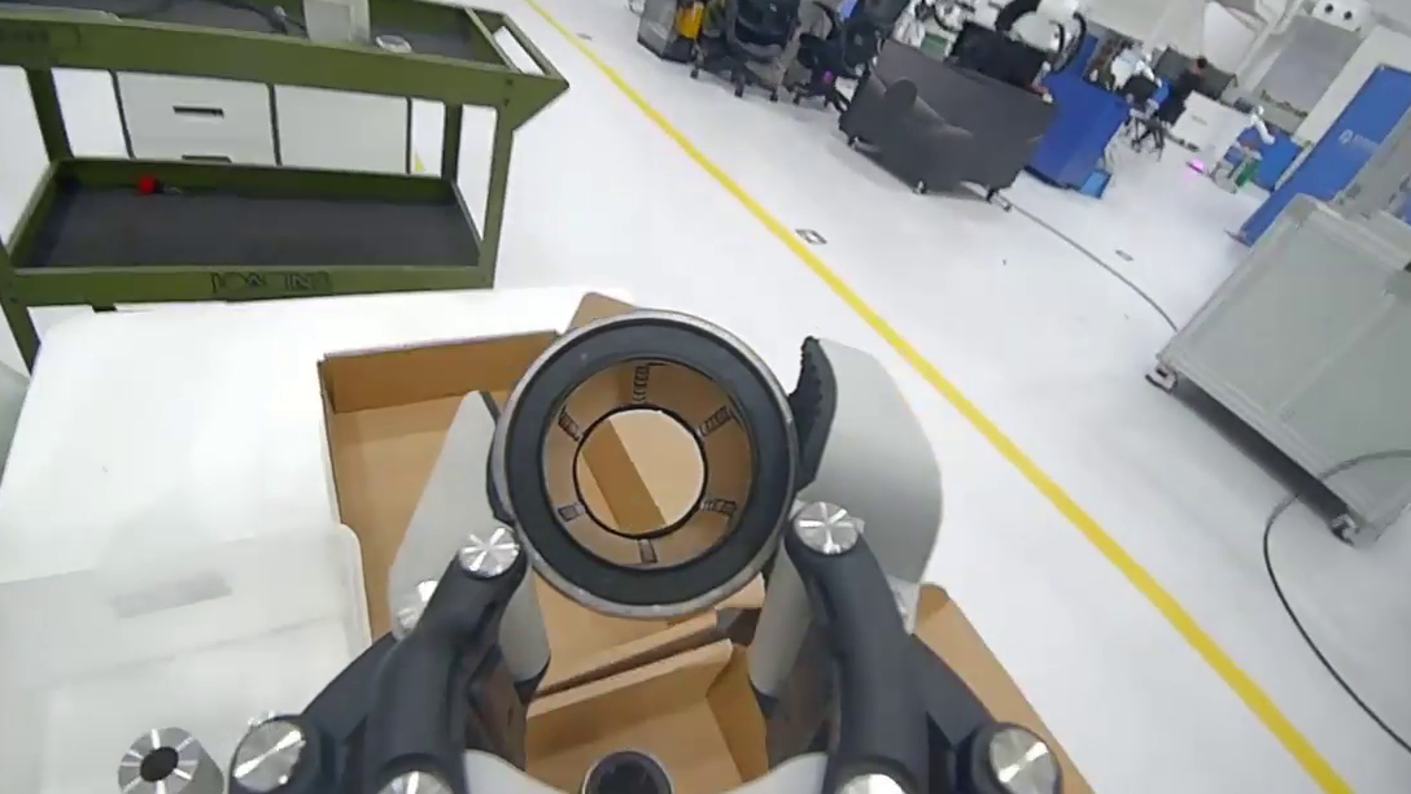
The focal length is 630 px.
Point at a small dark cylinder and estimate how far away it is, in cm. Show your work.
Position in the image: (628, 780)
Edges: (586, 775), (670, 779)
Size in the image = √((670 - 586)² + (779 - 775)²) = 84 px
True size ≈ 4.6 cm
Depth = focal length · true size / size in the image = 630 · 4.6 / 84 = 34.5 cm
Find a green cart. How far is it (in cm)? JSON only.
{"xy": [262, 227], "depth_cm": 103.7}
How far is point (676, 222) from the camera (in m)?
2.372
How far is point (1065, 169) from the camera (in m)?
4.783
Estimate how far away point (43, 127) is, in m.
0.927
